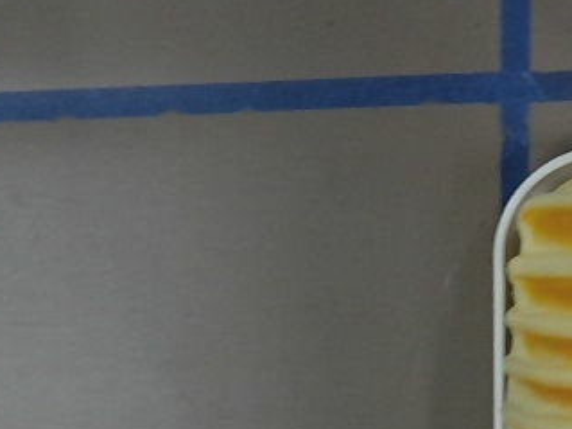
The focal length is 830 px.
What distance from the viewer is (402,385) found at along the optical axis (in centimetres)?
29.0

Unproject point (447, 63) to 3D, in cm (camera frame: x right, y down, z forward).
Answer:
(5.3, -5.0, 27.3)

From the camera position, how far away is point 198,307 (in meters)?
0.29

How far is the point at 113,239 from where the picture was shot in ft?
0.97

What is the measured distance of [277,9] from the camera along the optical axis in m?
0.28

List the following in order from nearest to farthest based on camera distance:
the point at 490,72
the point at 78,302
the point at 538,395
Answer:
1. the point at 538,395
2. the point at 490,72
3. the point at 78,302

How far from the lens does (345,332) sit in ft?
0.95

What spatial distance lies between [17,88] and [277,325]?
4.63 inches

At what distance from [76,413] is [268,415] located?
6.9 centimetres

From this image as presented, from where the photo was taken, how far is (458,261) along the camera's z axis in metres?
0.28

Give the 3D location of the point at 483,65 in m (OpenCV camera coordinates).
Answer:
(0.065, -0.049, 0.272)

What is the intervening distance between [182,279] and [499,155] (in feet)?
0.39

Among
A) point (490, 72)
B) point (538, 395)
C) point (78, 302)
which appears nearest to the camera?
point (538, 395)

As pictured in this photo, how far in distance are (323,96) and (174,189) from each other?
6.0 centimetres

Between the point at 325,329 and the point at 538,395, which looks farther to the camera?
the point at 325,329

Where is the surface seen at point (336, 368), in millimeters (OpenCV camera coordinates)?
(18, 55, 292)

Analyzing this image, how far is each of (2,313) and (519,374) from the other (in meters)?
0.18

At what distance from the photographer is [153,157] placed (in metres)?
0.29

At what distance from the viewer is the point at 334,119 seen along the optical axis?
280 millimetres

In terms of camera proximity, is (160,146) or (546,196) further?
(160,146)

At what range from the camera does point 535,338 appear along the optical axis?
24.8cm

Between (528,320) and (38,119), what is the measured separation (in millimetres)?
175
